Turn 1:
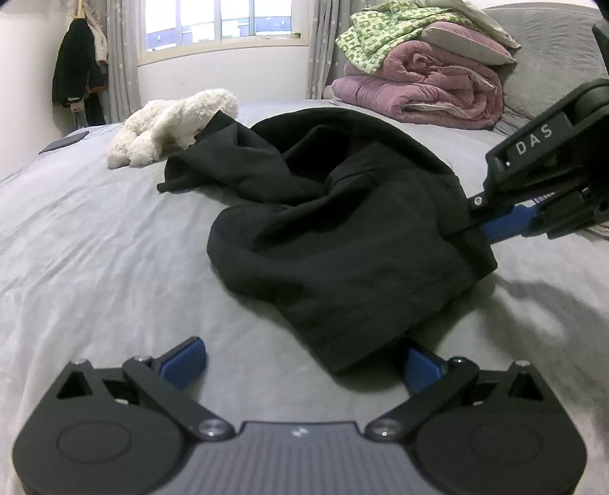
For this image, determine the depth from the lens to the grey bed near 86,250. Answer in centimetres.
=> 21.0 cm, roughly.
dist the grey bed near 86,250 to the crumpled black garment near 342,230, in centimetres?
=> ~22.0 cm
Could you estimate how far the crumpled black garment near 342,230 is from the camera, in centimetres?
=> Approximately 17.6 cm.
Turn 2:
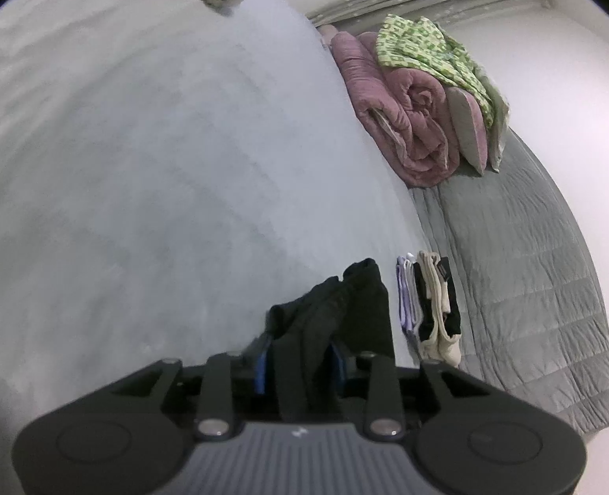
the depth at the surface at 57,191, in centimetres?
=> The camera is 8.1 cm from the surface at 57,191.
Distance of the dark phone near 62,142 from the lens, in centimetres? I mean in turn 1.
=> 95.5 cm, roughly.
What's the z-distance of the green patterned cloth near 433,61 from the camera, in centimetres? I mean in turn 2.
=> Roughly 75.7 cm.
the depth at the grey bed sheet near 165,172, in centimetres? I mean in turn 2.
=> 13.5 cm or so.
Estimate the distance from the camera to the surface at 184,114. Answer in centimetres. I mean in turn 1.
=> Depth: 41.0 cm.
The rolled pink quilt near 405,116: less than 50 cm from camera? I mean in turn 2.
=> no
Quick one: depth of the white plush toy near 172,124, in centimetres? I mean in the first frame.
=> That's 41.4 cm.
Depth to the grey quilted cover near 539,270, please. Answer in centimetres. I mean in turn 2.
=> That's 77.1 cm.
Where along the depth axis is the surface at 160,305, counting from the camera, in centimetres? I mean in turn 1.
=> Looks like 16.2 cm.
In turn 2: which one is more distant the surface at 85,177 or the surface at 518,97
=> The surface at 518,97 is farther.
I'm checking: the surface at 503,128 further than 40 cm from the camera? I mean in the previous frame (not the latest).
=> yes
